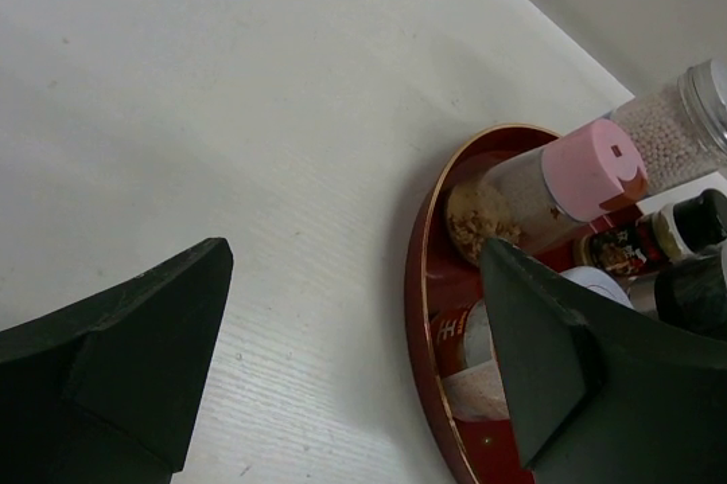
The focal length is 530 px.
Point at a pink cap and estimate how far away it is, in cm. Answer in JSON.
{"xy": [593, 167], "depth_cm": 26.0}
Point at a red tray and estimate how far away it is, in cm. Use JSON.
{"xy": [440, 270], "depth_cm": 31.7}
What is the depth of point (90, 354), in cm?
7.9
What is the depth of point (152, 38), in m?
0.268
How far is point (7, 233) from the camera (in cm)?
19.9
